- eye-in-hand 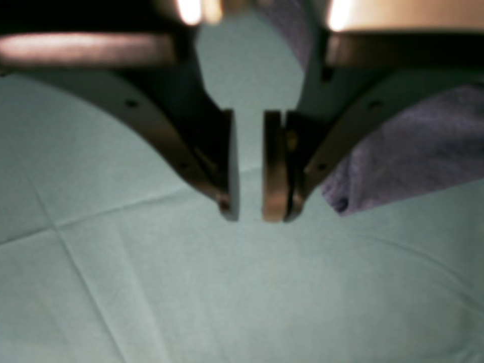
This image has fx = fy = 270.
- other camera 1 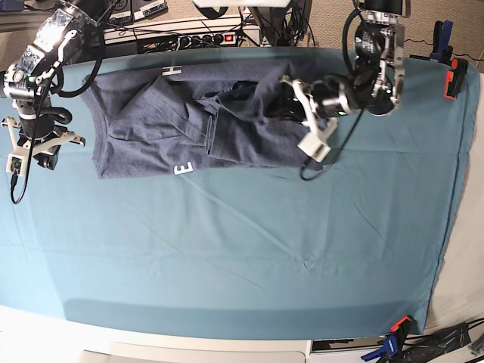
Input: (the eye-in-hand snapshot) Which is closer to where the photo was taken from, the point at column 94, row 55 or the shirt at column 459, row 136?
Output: the point at column 94, row 55
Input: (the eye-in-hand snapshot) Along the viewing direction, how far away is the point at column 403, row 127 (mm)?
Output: 205 mm
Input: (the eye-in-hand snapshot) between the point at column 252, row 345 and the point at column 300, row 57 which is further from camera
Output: the point at column 252, row 345
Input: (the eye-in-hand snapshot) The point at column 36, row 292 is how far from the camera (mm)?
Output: 303 mm
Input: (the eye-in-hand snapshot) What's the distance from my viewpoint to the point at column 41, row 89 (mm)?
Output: 240 mm
